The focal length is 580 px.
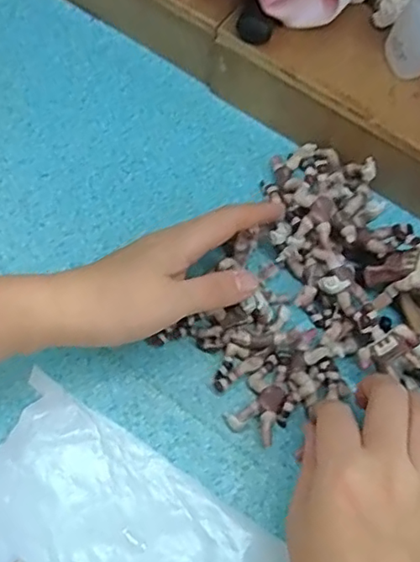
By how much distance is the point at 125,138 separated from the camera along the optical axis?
0.437 m

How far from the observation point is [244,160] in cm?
43.5

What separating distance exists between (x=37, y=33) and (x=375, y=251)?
1.025ft

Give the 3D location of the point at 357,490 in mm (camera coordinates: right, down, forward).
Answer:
(67, 96, 260)

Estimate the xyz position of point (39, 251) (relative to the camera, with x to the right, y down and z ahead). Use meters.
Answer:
(-0.119, -0.020, 0.399)

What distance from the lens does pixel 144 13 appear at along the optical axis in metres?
0.447

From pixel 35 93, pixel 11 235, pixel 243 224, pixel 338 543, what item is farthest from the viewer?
pixel 35 93

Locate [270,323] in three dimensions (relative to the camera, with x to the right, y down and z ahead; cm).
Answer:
(3.8, 2.8, 37.4)

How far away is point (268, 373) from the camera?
0.368 metres

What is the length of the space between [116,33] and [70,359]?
0.272 m

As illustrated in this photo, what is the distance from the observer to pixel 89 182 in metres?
0.422

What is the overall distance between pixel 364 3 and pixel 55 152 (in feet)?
0.781

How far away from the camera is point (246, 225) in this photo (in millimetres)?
358

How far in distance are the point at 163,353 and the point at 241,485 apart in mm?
97

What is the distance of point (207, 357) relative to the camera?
1.241 ft

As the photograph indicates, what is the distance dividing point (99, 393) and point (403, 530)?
0.196m

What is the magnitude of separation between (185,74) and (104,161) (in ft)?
0.325

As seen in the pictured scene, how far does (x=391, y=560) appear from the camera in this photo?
0.818 ft

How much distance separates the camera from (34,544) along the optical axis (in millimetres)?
325

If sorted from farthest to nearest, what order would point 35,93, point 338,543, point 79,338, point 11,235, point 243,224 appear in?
point 35,93 > point 11,235 > point 243,224 > point 79,338 > point 338,543

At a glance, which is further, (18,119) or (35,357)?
(18,119)

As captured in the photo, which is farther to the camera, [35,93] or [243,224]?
[35,93]

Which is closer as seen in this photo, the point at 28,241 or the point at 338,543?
the point at 338,543
